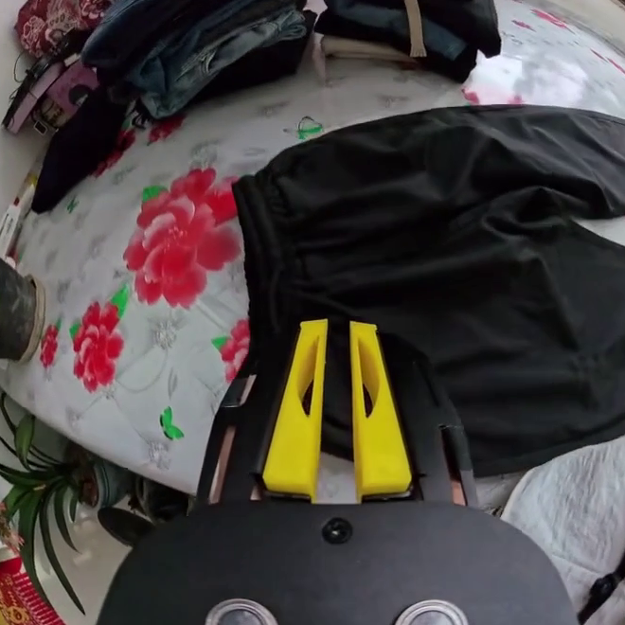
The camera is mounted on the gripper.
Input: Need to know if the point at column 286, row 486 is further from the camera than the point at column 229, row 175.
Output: no
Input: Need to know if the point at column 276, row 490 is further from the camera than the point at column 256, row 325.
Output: no
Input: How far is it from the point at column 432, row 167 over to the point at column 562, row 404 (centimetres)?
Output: roughly 29.3 cm
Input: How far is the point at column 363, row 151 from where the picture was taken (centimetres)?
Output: It's 26.5 cm away.
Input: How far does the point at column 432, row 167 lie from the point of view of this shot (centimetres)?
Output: Somewhere near 24.2 cm.
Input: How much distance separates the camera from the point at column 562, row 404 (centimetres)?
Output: Looks like 18.8 cm.
